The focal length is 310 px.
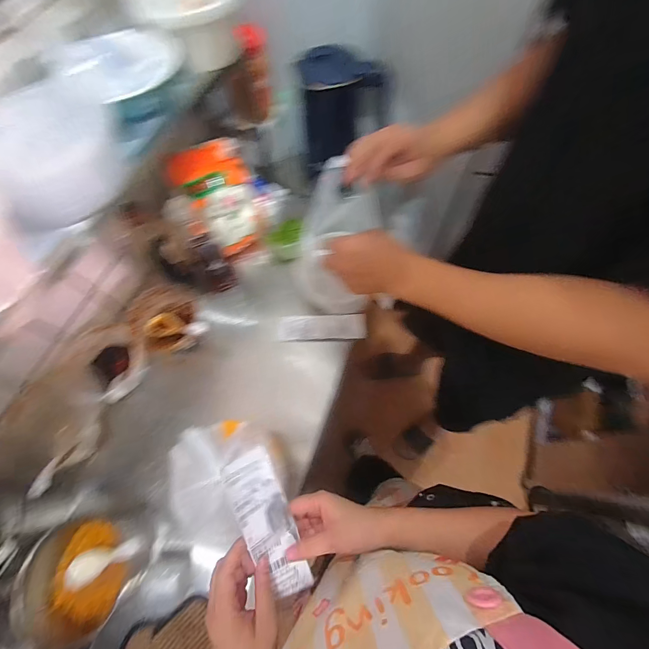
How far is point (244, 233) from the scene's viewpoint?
71.9 centimetres

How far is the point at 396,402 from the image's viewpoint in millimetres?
1331

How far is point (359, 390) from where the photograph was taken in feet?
4.328

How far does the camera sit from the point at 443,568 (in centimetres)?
27.8

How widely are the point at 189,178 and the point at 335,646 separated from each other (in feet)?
2.482

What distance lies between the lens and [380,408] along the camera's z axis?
4.334ft

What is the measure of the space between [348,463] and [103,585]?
2.925 feet

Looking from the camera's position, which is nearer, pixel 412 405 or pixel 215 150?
pixel 215 150

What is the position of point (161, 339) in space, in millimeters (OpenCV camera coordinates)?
(-342, 31, 660)

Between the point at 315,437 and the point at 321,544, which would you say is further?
the point at 315,437

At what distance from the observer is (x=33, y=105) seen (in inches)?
17.47

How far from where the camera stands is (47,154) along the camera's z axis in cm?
43.9

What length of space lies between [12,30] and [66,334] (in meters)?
0.465

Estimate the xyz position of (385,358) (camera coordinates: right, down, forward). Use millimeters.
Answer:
(258, 145, 1341)

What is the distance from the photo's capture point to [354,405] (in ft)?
4.278

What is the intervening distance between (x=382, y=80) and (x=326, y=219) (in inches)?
12.70

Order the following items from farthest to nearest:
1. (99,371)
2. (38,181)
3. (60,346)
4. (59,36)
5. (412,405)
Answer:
1. (412,405)
2. (99,371)
3. (60,346)
4. (59,36)
5. (38,181)

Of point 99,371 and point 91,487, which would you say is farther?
point 99,371

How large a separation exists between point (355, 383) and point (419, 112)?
95.9 cm

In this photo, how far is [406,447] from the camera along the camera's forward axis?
1.291 meters

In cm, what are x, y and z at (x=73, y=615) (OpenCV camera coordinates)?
(-38.0, 44.0, 47.1)

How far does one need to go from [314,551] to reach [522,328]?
1.023 ft

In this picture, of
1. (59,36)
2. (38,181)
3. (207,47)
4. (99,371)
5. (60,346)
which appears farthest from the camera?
(99,371)
